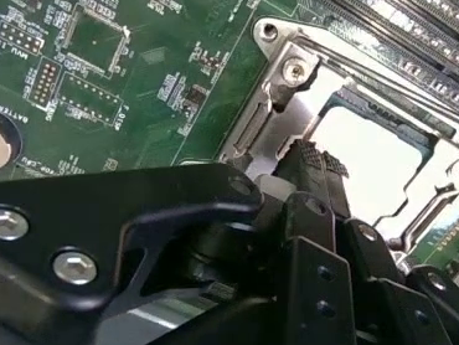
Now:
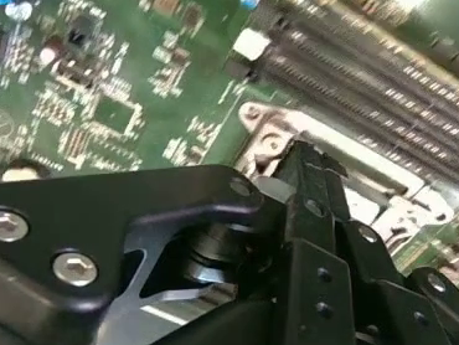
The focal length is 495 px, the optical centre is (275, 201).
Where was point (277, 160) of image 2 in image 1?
[301, 92]
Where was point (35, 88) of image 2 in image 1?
out of view
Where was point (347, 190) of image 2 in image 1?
[386, 131]
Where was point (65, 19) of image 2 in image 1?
out of view
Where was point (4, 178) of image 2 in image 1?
out of view
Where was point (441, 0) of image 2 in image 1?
out of view
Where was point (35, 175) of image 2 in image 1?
out of view
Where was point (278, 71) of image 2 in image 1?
out of view
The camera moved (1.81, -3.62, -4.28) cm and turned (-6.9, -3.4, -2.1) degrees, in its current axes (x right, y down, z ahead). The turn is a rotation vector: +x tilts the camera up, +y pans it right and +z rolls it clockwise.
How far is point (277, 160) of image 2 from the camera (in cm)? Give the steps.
In image 1: (301, 92)
Lens distortion: small
Corrected for the turn = (301, 92) rotated by (6.9, 3.4, 2.1) degrees = (337, 28)
Parallax in y = 28 − 160 = -132 px
Pixels from centre = 28 − 201 = -173 px
Depth = (focal length × move down − pixels from centre × move ahead) ÷ parallax = (495 × (-3.62) − (-173) × (-4.28)) ÷ (-132) = (-1791.9 − 740.44) ÷ (-132) = -2532.34 ÷ (-132) = 19.2 cm
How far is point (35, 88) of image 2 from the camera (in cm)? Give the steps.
In image 1: out of view, so can't triangulate
Depth by eye ≈ 18.7 cm
